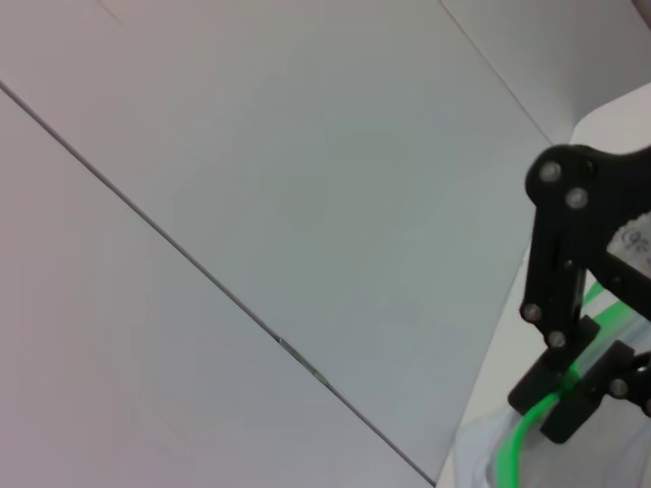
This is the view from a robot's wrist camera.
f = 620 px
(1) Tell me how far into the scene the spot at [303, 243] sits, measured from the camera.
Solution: 428 mm from the camera.
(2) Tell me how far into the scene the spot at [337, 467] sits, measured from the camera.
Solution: 400 mm from the camera.
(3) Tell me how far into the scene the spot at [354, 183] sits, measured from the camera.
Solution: 466 mm from the camera.
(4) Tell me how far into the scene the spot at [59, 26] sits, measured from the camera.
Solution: 371 mm from the camera.
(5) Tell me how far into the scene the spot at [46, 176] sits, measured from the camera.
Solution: 347 mm from the camera.
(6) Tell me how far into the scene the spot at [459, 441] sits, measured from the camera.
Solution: 457 mm from the camera.
